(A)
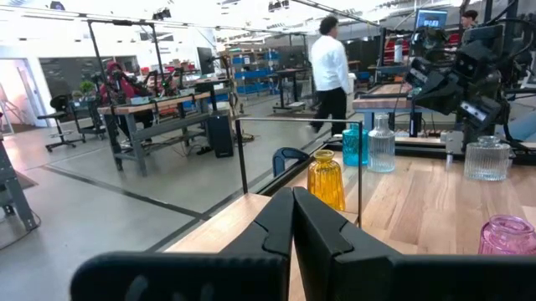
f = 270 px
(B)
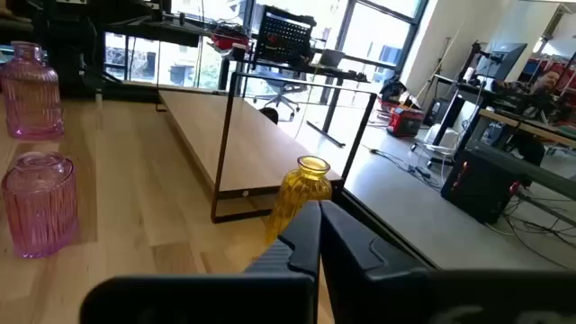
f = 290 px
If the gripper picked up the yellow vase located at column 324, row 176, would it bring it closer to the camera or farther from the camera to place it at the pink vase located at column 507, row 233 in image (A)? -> closer
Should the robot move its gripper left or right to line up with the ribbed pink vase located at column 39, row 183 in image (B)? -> left
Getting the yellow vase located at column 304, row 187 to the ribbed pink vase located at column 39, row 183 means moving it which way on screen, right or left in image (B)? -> left
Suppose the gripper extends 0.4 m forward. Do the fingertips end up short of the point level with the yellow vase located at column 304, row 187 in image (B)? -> No.
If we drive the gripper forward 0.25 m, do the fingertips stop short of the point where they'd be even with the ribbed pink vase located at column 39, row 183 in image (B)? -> No.
